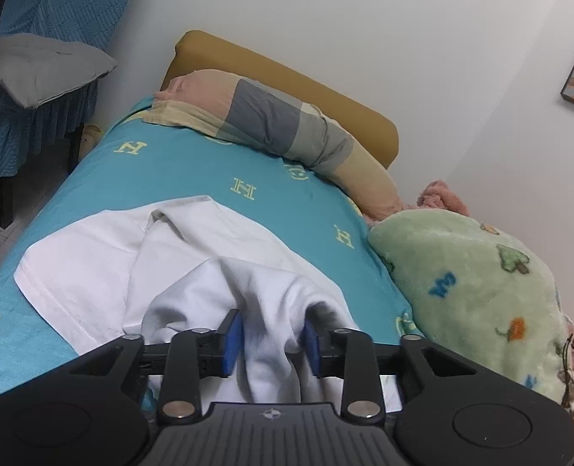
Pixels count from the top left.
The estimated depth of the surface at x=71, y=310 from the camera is 0.204 m.
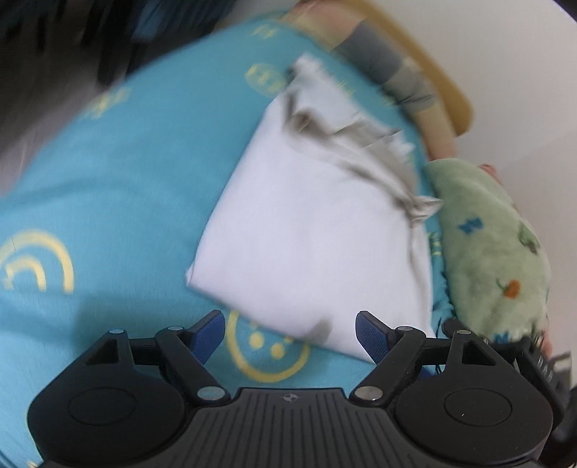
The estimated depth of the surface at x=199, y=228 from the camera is 0.196 m.
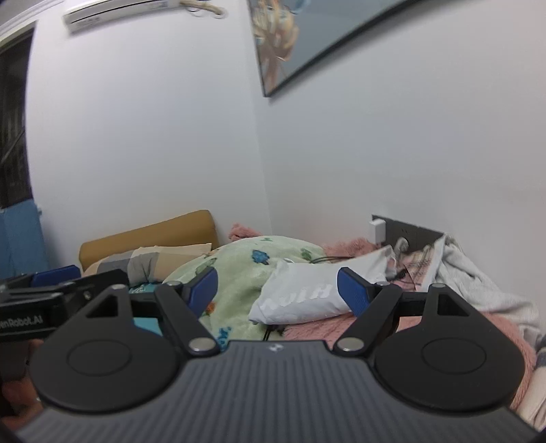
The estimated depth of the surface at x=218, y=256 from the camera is 0.686 m.
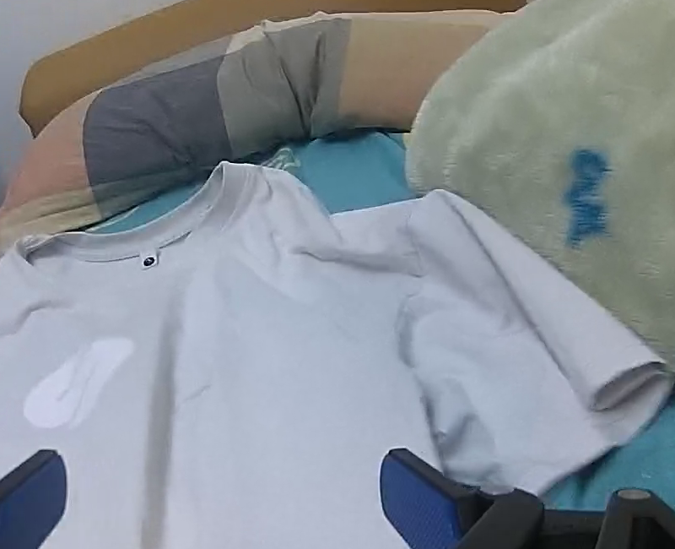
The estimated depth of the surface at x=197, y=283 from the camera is 0.450 m.
